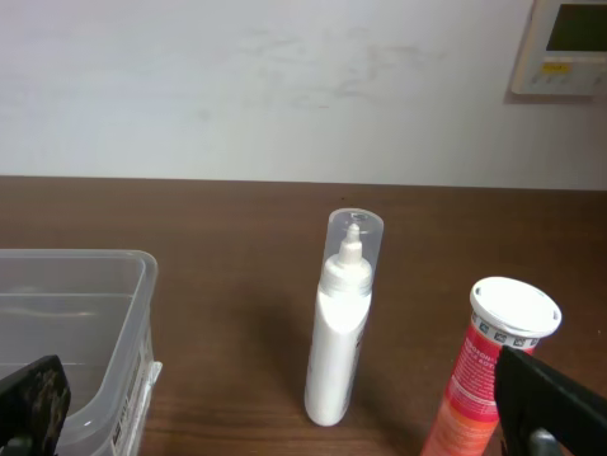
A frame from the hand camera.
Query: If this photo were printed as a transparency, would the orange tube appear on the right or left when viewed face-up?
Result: Right.
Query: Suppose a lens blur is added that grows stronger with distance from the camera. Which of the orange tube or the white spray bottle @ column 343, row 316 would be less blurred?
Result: The orange tube.
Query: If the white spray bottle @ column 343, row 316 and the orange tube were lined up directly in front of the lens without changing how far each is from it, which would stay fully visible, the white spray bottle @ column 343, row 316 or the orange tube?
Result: The orange tube.
